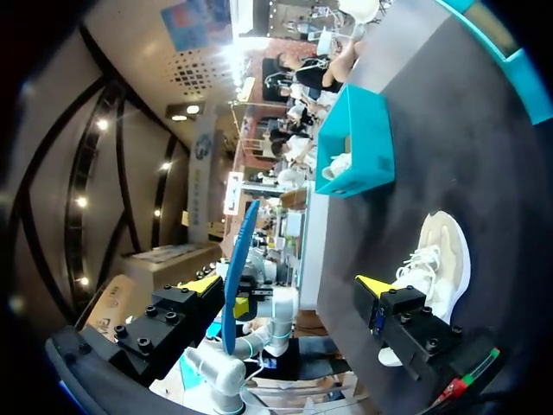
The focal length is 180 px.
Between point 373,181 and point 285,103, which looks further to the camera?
point 285,103

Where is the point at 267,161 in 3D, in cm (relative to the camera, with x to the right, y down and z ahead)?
(-81.7, -196.6, 672.3)

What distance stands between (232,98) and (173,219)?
215.30 inches

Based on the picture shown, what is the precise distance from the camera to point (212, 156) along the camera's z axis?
6.43m

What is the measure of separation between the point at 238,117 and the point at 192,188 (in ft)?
10.98

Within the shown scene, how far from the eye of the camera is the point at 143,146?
4546mm

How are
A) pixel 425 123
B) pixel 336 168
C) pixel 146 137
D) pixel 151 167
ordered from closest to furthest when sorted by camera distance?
pixel 425 123, pixel 336 168, pixel 146 137, pixel 151 167

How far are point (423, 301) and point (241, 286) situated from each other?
0.33 metres

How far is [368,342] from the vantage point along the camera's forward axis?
409 mm

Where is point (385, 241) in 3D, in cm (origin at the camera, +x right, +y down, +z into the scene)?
(27.1, 8.1, 45.3)

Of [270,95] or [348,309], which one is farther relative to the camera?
[270,95]

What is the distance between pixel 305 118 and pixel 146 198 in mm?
6034

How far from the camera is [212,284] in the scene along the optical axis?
96 mm

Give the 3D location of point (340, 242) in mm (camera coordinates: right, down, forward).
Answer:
(230, 134, 789)

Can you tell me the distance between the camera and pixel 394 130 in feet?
1.40

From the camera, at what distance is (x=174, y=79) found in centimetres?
370.1

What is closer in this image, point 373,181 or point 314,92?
point 373,181

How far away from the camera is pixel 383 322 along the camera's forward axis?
65 millimetres

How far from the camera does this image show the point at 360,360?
1.347 ft

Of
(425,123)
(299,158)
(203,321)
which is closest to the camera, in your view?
(203,321)

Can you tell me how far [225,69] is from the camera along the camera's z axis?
12.672 ft

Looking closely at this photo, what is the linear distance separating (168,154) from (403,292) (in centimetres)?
818.1

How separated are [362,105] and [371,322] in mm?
547
